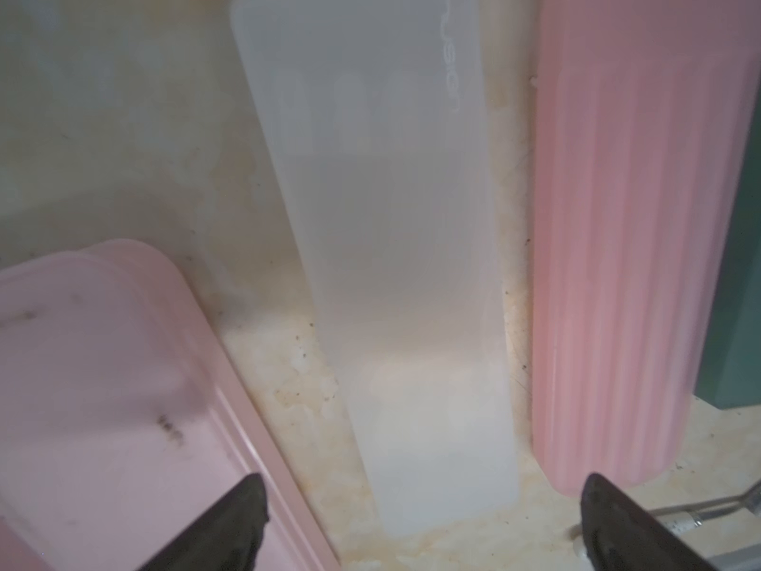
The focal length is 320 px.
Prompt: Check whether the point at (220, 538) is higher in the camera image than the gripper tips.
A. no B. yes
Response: A. no

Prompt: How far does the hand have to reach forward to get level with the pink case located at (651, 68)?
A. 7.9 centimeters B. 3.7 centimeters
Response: A. 7.9 centimeters

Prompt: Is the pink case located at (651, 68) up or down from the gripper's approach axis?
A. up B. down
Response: A. up

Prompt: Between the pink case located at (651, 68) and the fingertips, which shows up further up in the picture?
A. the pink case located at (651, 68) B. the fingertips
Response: A. the pink case located at (651, 68)

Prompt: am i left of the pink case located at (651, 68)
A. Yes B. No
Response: A. Yes

